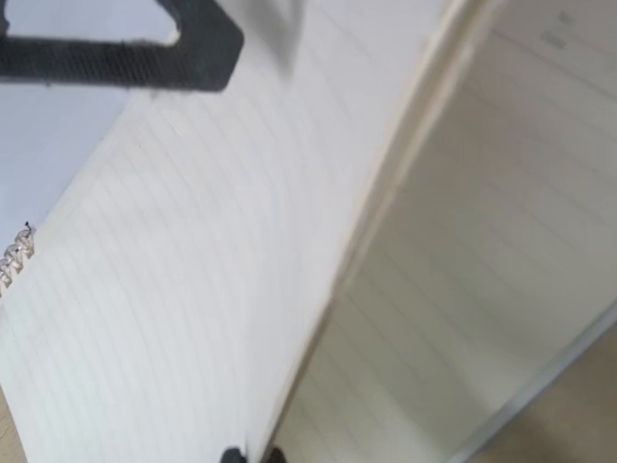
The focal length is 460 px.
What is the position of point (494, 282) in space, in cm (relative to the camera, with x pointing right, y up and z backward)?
(5.0, -1.3, -13.5)

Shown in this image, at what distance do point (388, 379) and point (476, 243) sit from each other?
0.147 feet

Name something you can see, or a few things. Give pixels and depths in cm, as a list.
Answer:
- notebook (598,211): 12.8 cm

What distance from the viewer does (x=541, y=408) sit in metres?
0.126

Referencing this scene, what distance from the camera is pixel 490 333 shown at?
0.438ft

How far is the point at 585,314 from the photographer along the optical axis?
12.6cm

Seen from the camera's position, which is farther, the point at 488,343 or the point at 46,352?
the point at 46,352

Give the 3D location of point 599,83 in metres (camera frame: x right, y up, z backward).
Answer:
(0.076, 0.037, -0.133)

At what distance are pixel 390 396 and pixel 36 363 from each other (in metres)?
0.159

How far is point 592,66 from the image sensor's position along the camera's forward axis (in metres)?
0.135

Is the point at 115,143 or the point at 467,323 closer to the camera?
the point at 467,323

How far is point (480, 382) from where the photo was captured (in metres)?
0.132

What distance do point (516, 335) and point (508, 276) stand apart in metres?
0.014

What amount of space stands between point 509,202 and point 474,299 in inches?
1.05

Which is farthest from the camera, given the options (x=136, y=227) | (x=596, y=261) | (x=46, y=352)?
(x=46, y=352)

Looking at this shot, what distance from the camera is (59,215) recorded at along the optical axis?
19.6 centimetres

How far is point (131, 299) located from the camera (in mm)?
164

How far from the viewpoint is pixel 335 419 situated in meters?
0.147
